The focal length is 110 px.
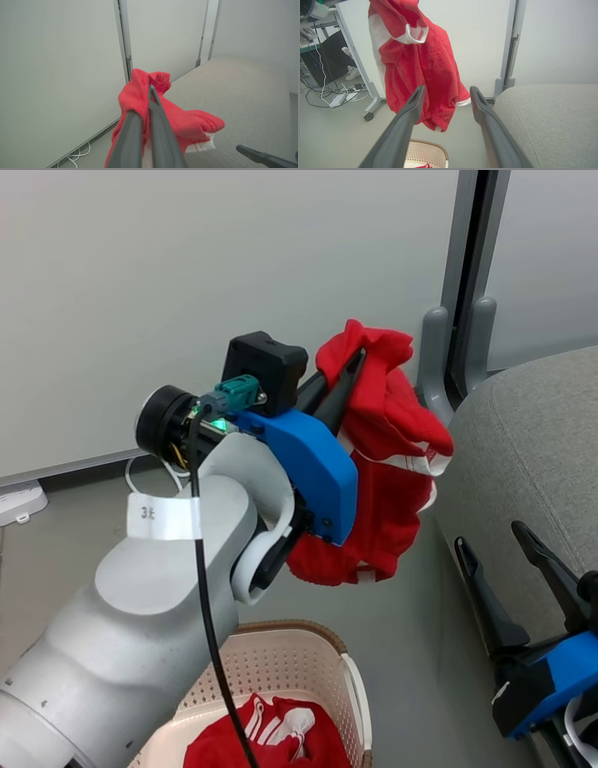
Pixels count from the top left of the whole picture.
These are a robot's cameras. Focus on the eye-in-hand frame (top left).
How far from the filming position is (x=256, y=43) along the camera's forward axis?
1002mm

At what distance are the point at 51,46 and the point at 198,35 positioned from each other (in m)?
1.370

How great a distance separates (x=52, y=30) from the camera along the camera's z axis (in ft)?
1.406

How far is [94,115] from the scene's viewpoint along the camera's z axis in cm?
67.9

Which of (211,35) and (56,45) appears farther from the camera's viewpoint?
(211,35)

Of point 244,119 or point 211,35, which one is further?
point 211,35

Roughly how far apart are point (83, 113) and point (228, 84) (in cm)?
81.5

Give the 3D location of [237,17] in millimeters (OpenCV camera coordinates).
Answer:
(836, -606, 1045)

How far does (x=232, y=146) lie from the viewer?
0.344 meters

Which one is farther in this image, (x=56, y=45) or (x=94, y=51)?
(x=94, y=51)

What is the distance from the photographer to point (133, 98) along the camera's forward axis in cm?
7.9

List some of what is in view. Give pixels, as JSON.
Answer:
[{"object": "fabric", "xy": [182, 119]}]

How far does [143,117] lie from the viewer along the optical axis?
0.231 feet

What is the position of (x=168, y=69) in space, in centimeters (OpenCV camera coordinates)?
(18.3, -11.2, 110.9)

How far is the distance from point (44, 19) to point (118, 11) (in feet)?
1.087

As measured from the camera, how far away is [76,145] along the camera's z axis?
25.54 inches

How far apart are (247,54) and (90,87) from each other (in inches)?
55.31

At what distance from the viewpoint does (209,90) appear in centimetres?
57.8
